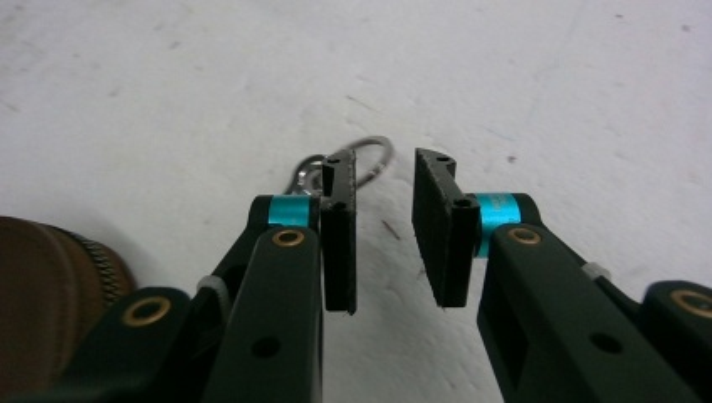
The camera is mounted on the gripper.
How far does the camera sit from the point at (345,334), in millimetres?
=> Around 111 mm
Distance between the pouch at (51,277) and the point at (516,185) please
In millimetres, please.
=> Around 142 mm
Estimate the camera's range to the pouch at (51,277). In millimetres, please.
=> Around 95 mm
